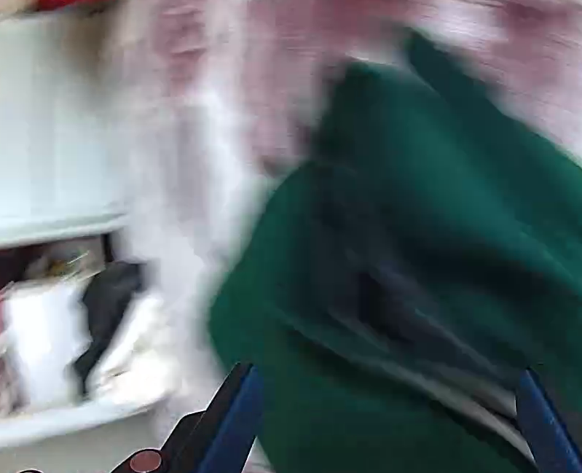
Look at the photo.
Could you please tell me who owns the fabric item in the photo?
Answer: Sorry, the photo can't show that.
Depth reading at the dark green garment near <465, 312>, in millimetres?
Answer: 216mm.
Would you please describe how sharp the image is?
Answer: Quite blurry, sorry to say.
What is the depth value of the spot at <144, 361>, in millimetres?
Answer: 956mm.
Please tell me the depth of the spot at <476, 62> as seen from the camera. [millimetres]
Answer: 229mm.
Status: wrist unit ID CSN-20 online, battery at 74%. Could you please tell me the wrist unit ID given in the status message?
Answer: Certainly, the wrist unit ID is CSN-20.
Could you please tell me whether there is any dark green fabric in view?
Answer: Yes, there is dark green fabric in view.
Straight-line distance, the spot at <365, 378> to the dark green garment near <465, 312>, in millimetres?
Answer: 85mm.
